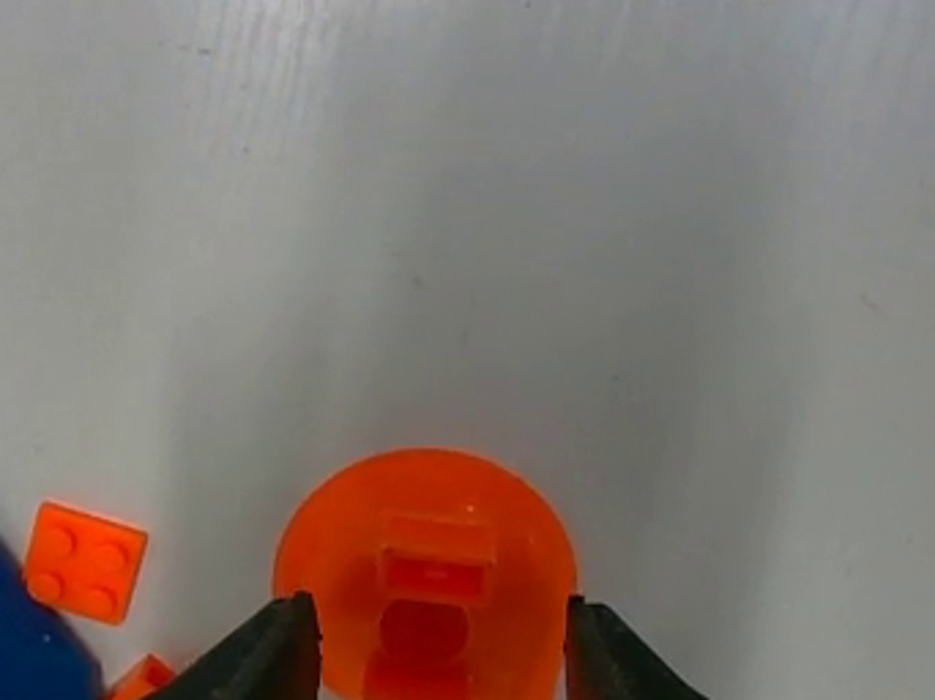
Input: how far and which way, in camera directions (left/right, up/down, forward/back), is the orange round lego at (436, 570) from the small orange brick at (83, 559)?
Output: right 54mm / down 1mm / back 14mm
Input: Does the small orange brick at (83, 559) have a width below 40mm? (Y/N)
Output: Y
